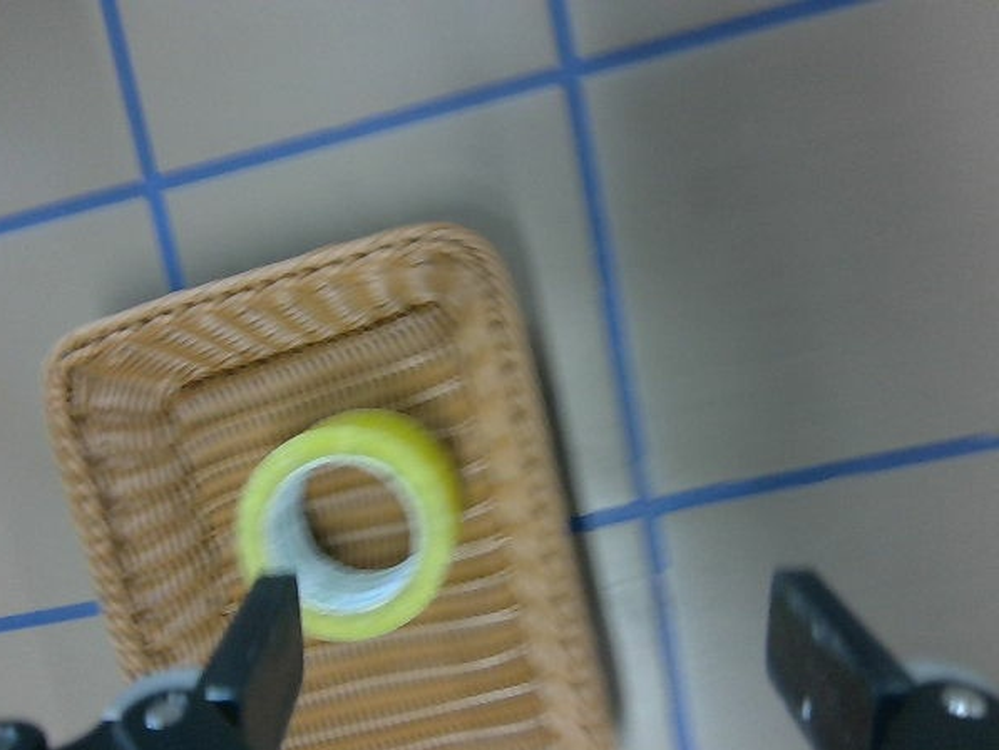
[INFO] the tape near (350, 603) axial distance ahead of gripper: 22.5 centimetres.
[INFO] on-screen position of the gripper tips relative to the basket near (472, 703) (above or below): Above.
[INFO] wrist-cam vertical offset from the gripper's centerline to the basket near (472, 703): 19.5 centimetres down.
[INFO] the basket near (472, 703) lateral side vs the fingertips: Left.
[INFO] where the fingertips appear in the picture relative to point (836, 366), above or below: Below.
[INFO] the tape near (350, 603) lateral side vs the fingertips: Left.
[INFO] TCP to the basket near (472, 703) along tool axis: 25.8 centimetres.
